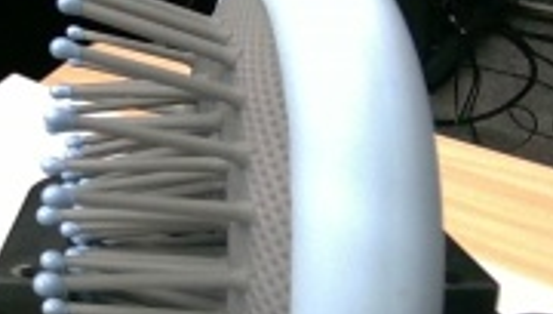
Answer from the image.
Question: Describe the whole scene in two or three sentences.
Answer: A pale blue hairbrush fills much of the view, with its grey, ball-tipped bristles pointing left. Behind it are a light wood-coloured surface and some black objects. Dark cables are tangled in the upper right corner.

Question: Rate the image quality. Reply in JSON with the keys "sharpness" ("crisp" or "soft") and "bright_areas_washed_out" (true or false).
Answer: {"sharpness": "soft", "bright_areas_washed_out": true}

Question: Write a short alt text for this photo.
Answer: Close-up of a hairbrush with ball-tipped bristles

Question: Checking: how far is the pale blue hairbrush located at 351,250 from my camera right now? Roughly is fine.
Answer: Its depth is about 64mm.

